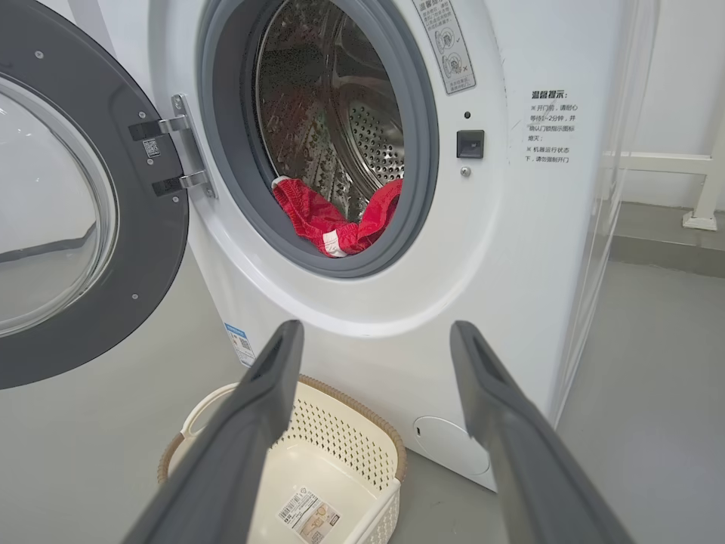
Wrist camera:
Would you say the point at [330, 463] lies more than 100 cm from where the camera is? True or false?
False
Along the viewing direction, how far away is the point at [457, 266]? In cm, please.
35.5 cm
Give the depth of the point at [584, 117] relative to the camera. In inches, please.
9.3 in
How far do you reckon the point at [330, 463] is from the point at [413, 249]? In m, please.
0.382 m
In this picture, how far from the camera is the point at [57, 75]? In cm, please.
40.8 cm
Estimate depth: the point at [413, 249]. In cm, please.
38.6 cm
